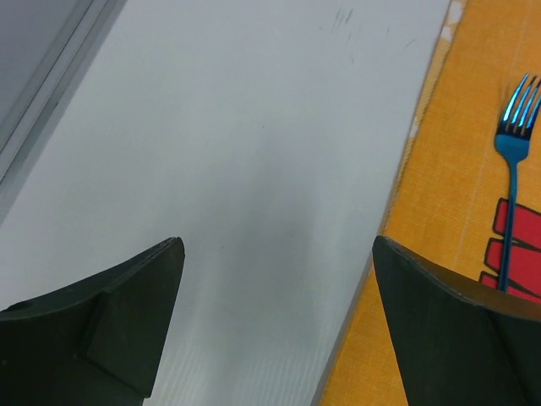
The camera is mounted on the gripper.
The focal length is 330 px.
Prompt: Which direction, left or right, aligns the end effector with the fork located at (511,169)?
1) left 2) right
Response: 2

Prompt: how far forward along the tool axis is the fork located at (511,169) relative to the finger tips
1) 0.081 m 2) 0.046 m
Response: 1

